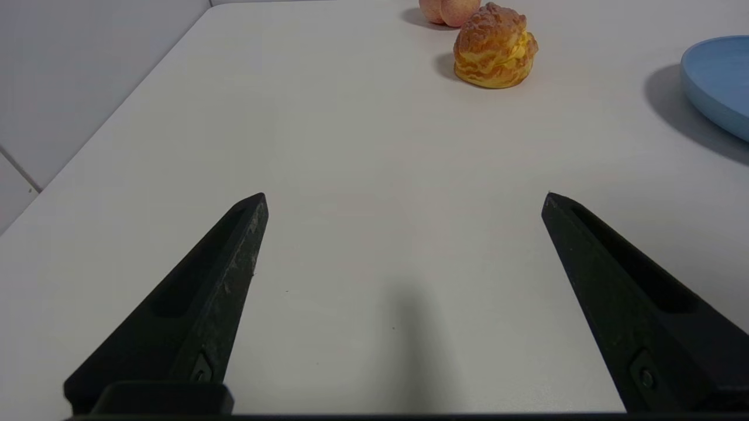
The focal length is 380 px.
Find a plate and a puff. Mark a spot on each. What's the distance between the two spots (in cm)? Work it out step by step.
Plate: at (716, 59), depth ≈ 34.7 cm
Puff: at (495, 48), depth ≈ 32.6 cm
Difference in the image plane ≈ 21.3 cm
Depth difference = 34.7 - 32.6 = 2.1 cm
Total distance = sqrt(difference in the image plane^2 + depth difference^2) = sqrt(21.3^2 + 2.1^2) = 21.4 cm
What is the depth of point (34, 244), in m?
0.236
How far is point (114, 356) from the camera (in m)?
0.066
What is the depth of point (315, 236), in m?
0.233
